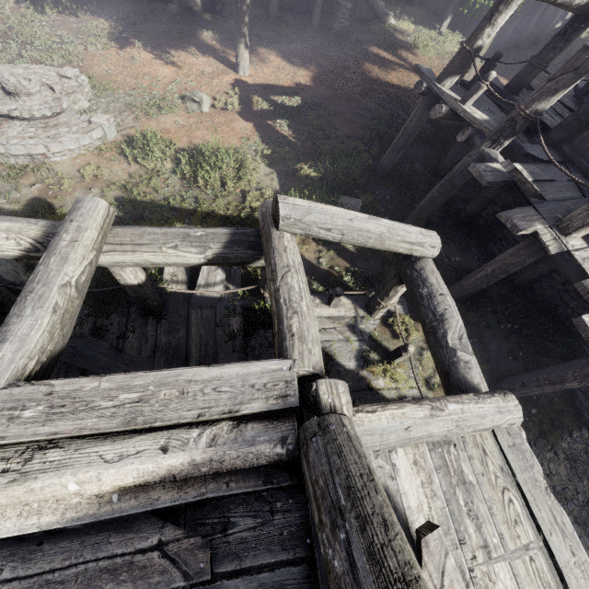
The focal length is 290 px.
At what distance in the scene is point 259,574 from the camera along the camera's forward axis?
73.1 inches

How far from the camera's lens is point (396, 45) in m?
15.7

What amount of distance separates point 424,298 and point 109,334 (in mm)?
5268

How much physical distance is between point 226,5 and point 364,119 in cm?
938

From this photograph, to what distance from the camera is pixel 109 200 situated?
289 inches

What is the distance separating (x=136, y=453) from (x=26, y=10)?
58.6ft

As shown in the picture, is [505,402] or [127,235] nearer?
[505,402]

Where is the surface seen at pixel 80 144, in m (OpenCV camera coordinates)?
(-5.66, -3.96, 7.79)

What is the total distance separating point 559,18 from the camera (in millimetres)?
22703

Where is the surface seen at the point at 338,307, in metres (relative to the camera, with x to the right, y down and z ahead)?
(0.95, 0.29, 6.39)

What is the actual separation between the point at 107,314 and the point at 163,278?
47.8 inches

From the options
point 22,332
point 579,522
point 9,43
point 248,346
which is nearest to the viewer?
point 22,332

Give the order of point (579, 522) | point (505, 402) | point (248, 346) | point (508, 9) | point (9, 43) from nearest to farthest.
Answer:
point (505, 402) < point (248, 346) < point (508, 9) < point (579, 522) < point (9, 43)

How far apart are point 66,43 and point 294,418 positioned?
15417 mm

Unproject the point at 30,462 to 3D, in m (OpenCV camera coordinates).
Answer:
(-1.57, 1.00, 1.75)

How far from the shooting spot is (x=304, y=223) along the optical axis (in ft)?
11.0

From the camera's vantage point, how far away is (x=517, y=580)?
226cm

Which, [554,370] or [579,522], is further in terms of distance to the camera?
[579,522]

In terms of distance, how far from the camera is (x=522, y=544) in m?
2.43

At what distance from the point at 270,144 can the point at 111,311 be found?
271 inches

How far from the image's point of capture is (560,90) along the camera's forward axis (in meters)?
5.00

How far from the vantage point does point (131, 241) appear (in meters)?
3.72

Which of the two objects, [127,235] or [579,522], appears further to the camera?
[579,522]
